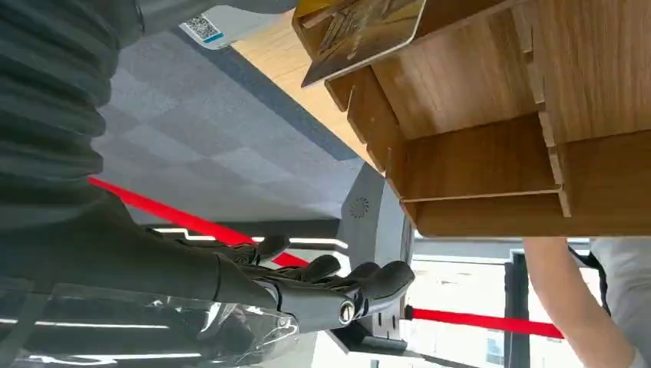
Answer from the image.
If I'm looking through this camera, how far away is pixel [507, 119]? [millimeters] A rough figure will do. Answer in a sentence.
It's about 216 mm away.

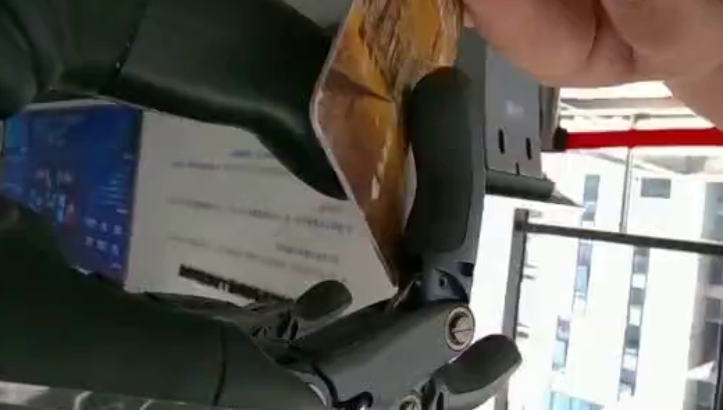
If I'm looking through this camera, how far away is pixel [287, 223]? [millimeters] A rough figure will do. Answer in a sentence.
It's about 3947 mm away.

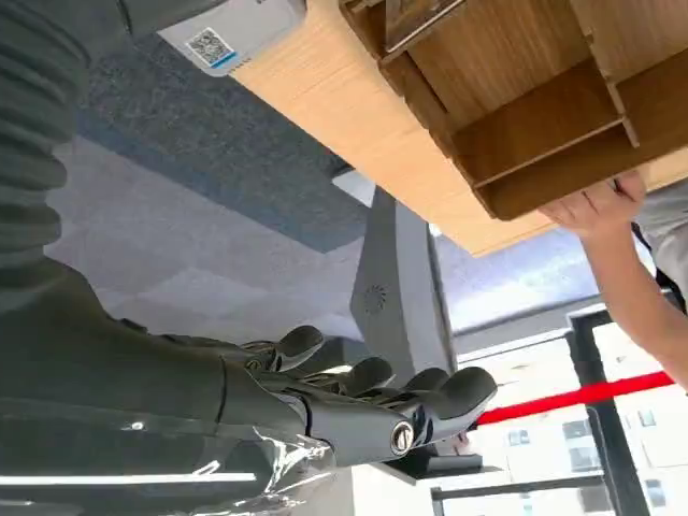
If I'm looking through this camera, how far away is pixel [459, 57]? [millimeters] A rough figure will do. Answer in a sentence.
It's about 293 mm away.

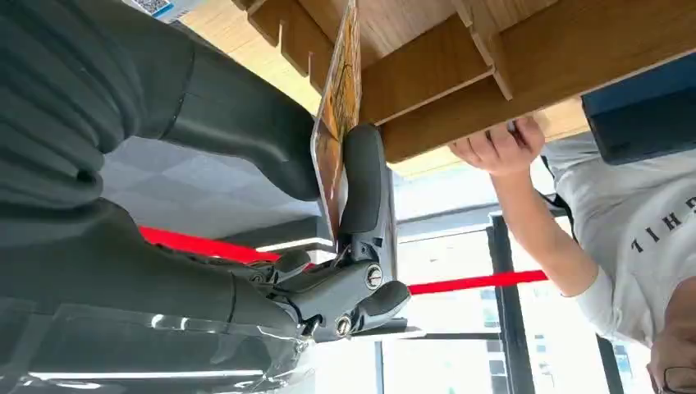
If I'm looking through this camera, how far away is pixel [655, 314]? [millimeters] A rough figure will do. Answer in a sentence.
It's about 675 mm away.

